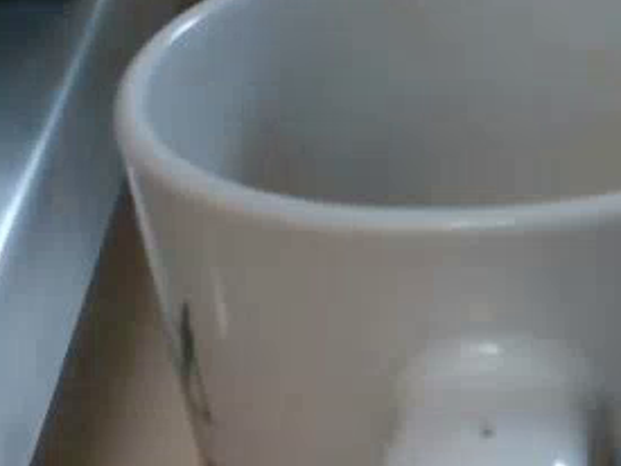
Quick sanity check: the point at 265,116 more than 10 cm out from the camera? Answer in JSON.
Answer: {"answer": true}
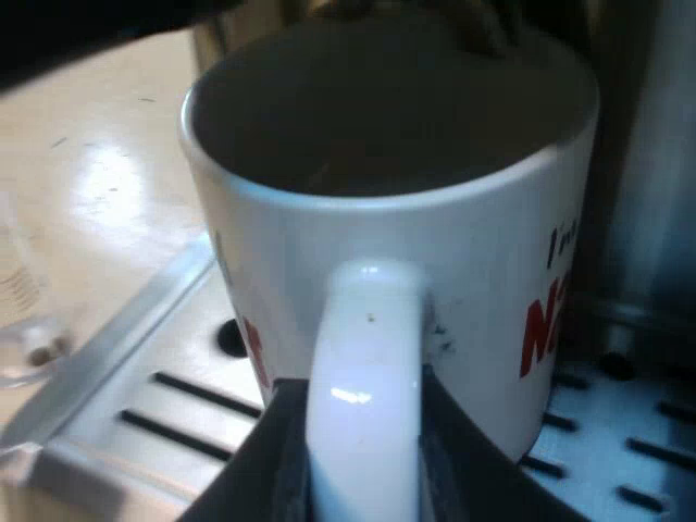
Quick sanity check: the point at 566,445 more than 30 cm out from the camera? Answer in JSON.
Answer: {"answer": false}
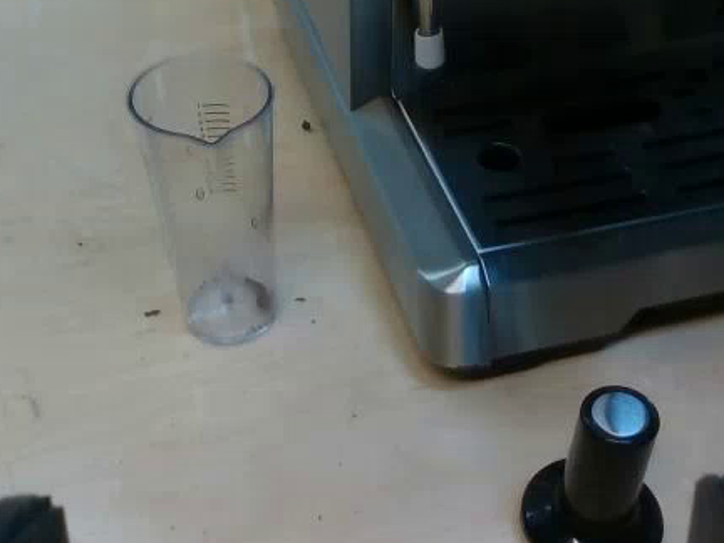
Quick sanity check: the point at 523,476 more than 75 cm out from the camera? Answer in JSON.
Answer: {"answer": false}
